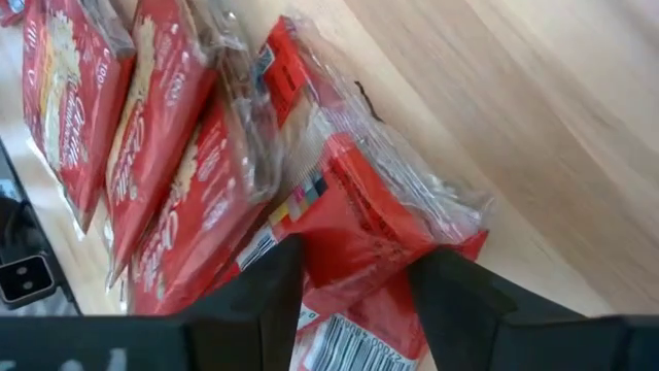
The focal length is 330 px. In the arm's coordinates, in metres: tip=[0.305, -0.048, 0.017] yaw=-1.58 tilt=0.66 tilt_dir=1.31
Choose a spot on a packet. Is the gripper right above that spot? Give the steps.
Packet: pixel (354, 232)
Spot straight below the gripper: (360, 244)
Offset right in the picture ≈ 0.005 m
Offset up in the picture ≈ 0.008 m
Picture right, in the arm's axes = (cos(yaw), sin(yaw)) = (cos(-1.58), sin(-1.58)) = (-0.009, -1.000)
Picture up, in the arm's axes = (-sin(yaw), cos(yaw)) = (1.000, -0.009)
Move = offset right × picture right + offset up × picture up = 0.005 × (-0.009, -1.000) + 0.008 × (1.000, -0.009) = (0.008, -0.005) m
Goal = tip + move = (0.305, -0.048) + (0.008, -0.005) = (0.313, -0.053) m
Length of the move = √(0.008² + (-0.005)²) = 0.009 m
Lined up (within 0.02 m)? 0.009 < 0.02, so yes
